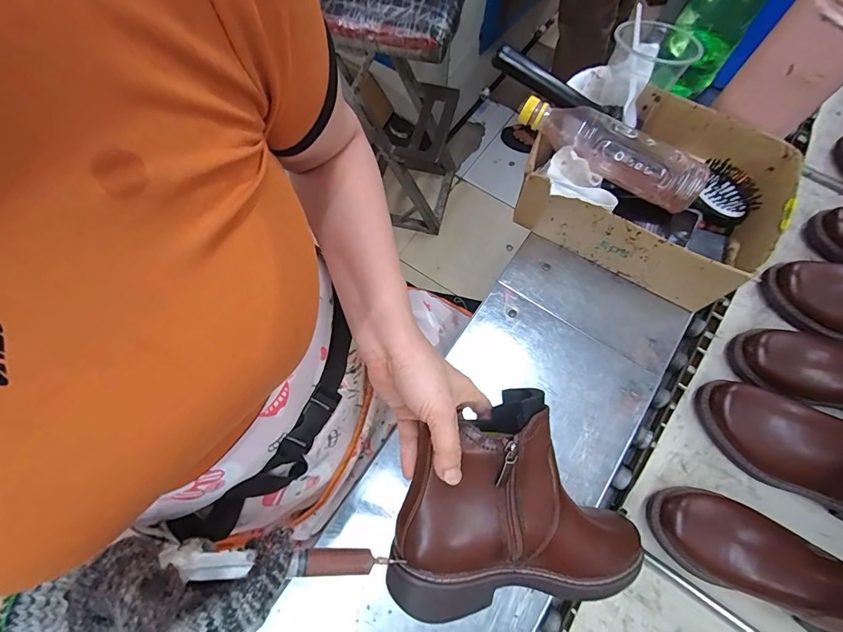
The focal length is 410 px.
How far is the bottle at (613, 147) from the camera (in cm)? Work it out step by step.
Edge pixels: (521, 106), (700, 192)
Real size: about 22.9 cm
Size in the image = sqrt((700 - 521)^2 + (192 - 106)^2) = 199 px
Distance from the camera = focal length * real size / size in the image = 410 * 22.9 / 199 = 47.2 cm
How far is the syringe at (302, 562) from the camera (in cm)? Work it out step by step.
Edge pixels: (160, 561), (406, 561)
Real size: about 17.2 cm
Size in the image = 406 - 160 = 246 px
Distance from the camera = focal length * real size / size in the image = 410 * 17.2 / 246 = 28.7 cm
